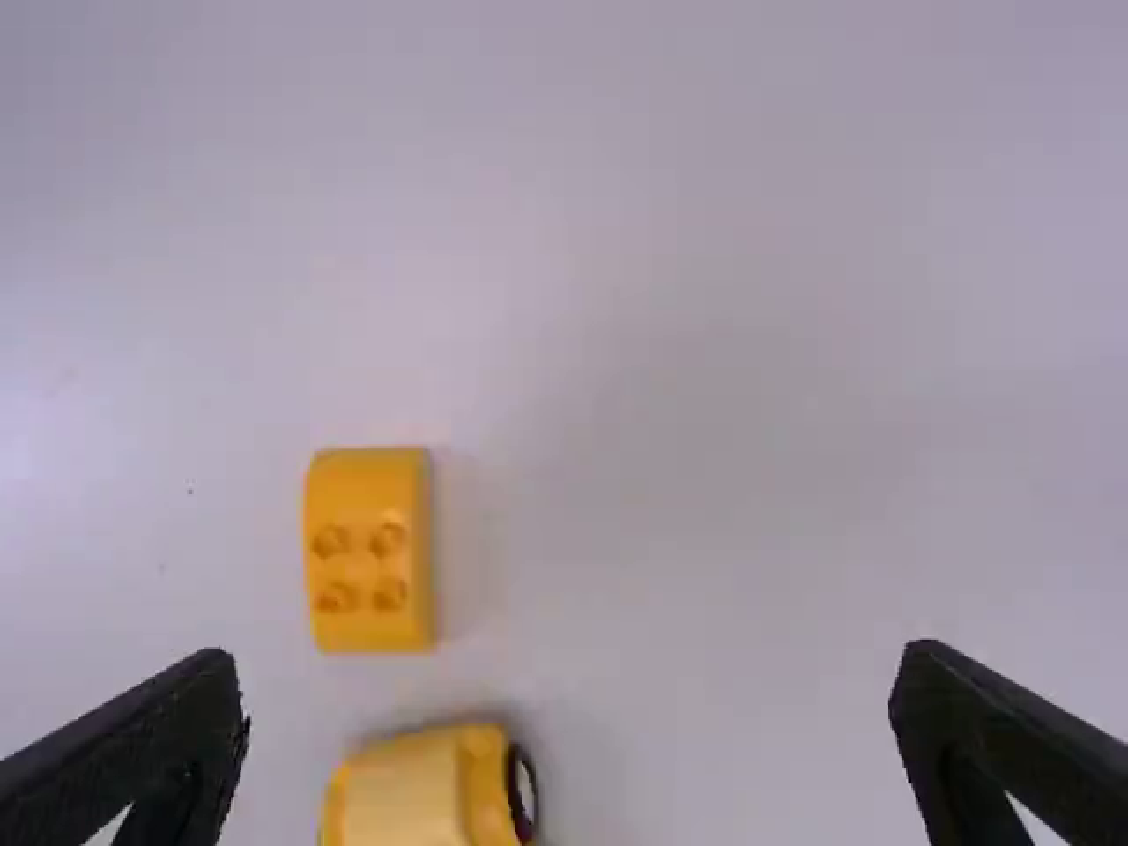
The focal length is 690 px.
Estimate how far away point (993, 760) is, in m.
0.07
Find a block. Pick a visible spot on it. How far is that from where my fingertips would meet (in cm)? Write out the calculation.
Where the fingertips would meet: at (571, 684), depth ≈ 9.5 cm
Block: at (365, 520), depth ≈ 18.6 cm
Ahead = object depth - fingertip depth = 18.6 - 9.5 = 9.1 cm
Right of the fingertips ≈ -5.5 cm
Down from the fingertips ≈ -1.1 cm
Distance = √(ahead² + right² + down²) = √(9.1² + (-5.5)² + (-1.1)²) = 10.7 cm
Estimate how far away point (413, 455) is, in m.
0.20
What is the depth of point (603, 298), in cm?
19.6
